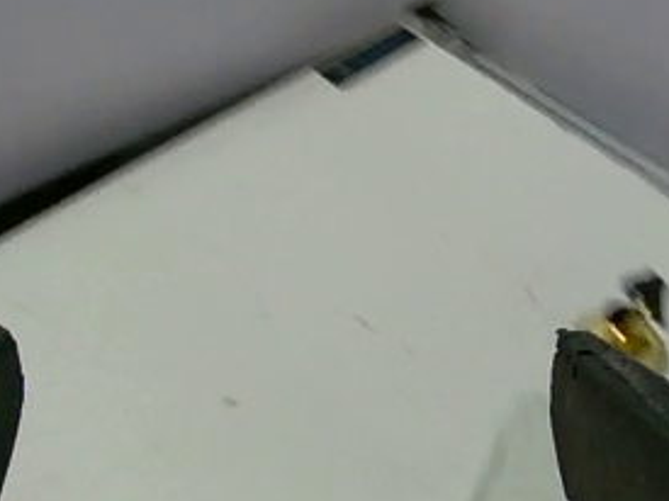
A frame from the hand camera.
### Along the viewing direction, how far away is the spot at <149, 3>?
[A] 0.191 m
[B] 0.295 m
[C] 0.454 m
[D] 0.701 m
D

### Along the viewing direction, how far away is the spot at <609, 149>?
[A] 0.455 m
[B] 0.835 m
B

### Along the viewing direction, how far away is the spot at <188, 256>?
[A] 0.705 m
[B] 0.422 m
A

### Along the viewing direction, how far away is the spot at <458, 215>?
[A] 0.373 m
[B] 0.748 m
B

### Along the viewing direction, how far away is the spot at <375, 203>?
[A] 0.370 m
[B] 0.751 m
B

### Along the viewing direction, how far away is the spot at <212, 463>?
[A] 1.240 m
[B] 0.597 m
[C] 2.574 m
B

